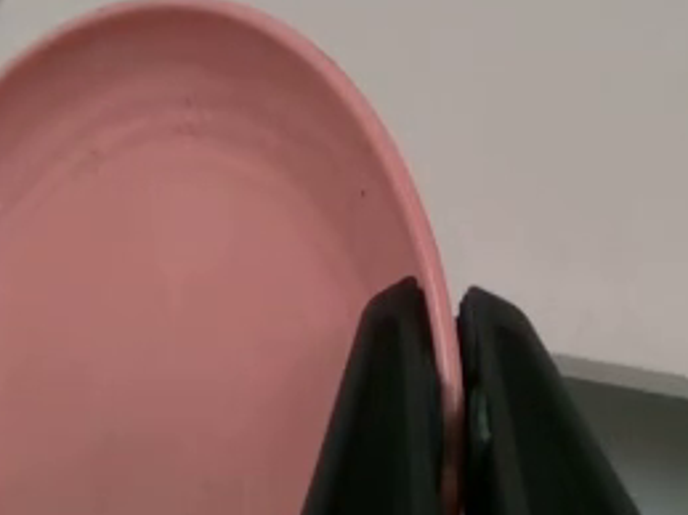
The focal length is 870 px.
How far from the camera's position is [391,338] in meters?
0.110

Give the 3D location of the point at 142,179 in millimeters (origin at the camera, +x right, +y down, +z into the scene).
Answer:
(-40, -15, 178)

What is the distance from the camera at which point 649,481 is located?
63.7 centimetres

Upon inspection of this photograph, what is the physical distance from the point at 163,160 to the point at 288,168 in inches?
1.26

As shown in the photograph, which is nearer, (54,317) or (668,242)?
(54,317)

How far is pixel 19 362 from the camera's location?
190mm

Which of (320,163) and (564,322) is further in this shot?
(564,322)

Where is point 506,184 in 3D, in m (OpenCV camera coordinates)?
(0.073, -0.032, 0.395)

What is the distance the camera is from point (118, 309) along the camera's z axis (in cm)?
17.7

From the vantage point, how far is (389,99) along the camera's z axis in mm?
442

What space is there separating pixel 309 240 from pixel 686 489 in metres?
0.569

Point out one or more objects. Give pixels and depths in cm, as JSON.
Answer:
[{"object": "pink plate", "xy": [99, 391], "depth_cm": 17.6}]

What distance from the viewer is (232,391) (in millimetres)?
157

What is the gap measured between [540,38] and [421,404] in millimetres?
380

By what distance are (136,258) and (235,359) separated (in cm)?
3.4

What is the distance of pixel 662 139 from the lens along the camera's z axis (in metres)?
0.390

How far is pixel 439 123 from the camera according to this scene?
42.6 centimetres
